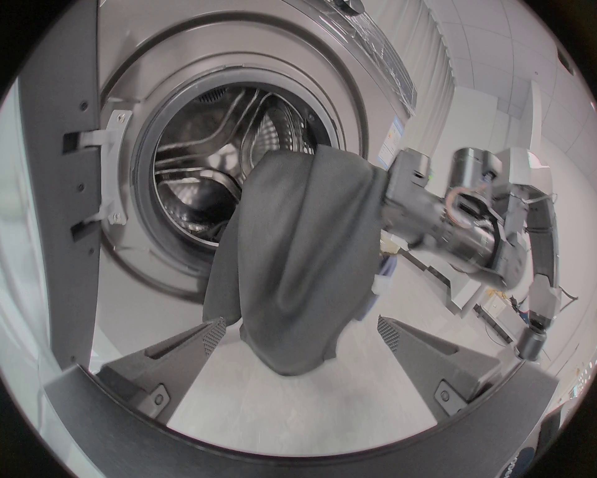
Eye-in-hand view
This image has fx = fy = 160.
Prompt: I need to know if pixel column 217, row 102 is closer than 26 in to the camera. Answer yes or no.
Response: Yes.

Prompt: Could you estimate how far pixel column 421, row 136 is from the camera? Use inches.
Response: 49.5 in.

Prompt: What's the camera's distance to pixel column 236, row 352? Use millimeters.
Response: 407 mm.

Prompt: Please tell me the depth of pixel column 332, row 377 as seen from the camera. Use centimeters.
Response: 42.9 cm.

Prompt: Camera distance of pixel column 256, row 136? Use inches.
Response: 16.6 in.

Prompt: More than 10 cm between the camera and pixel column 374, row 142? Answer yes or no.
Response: Yes.

